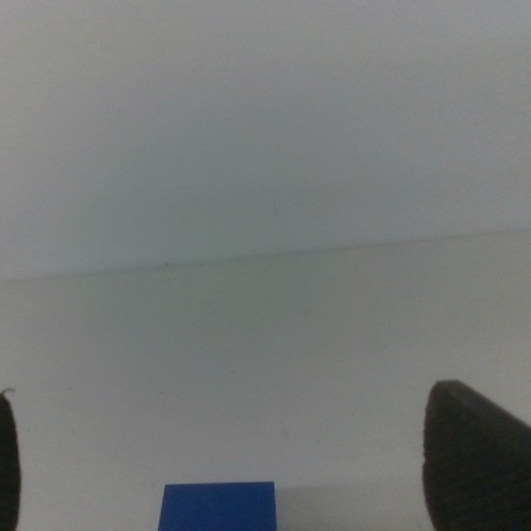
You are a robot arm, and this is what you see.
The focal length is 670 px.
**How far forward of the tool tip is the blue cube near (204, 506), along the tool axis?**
The forward distance from the fingertips along the approach axis to the blue cube near (204, 506) is 13.4 centimetres.

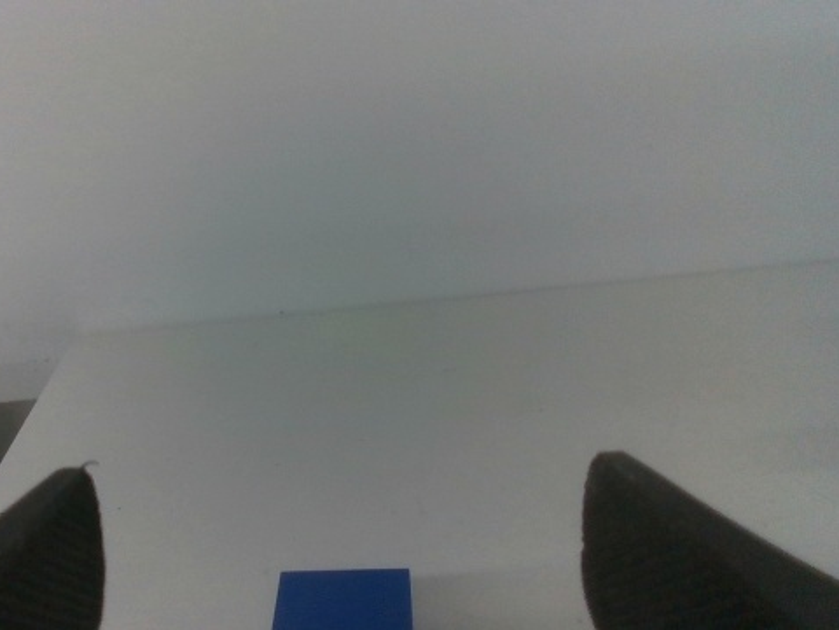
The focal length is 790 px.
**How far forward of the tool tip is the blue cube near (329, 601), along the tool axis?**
The forward distance from the fingertips along the approach axis to the blue cube near (329, 601) is 13.4 centimetres.

